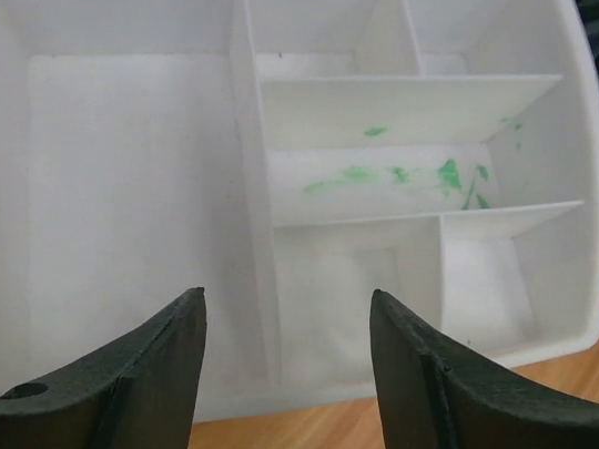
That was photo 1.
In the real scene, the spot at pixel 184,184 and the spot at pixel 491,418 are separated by 6.4 inches, point to point.
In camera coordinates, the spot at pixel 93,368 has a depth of 3.3 inches.
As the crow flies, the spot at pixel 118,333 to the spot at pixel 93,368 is 4.0 inches.
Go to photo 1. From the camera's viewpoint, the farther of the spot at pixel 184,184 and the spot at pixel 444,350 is the spot at pixel 184,184.
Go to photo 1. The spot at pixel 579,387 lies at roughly 17.0 inches from the camera.
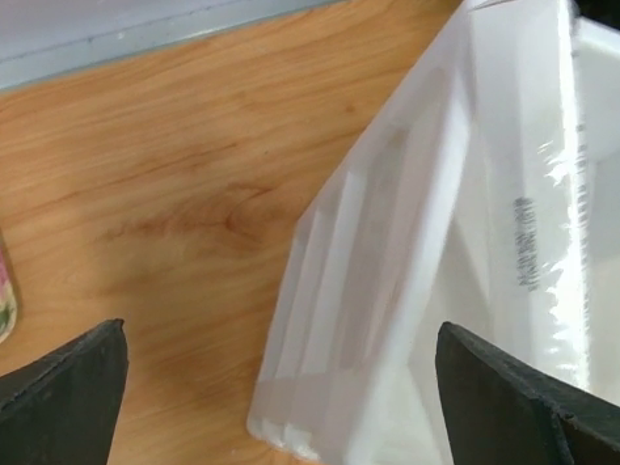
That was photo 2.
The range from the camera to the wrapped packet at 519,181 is 6.8 inches.
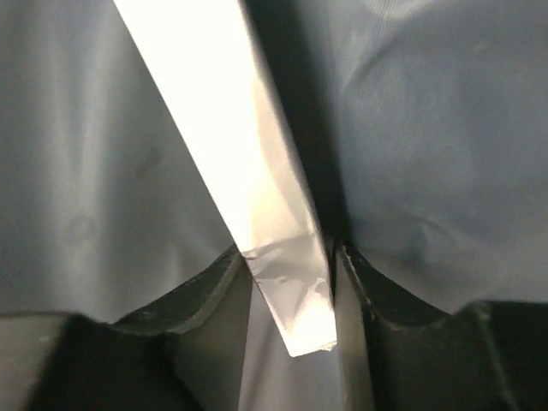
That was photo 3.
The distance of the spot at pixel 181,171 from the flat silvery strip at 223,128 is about 1.4 inches.
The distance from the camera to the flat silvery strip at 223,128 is 4.0 inches.
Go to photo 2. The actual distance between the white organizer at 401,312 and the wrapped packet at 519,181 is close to 2.1 inches.
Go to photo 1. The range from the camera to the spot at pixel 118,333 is 7.0 inches.
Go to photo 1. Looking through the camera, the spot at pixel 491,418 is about 2.4 inches away.
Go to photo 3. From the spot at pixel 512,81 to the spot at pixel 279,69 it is 2.3 inches.
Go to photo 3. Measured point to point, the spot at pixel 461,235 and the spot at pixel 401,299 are 1.5 inches apart.
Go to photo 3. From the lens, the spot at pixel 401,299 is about 3.3 inches away.
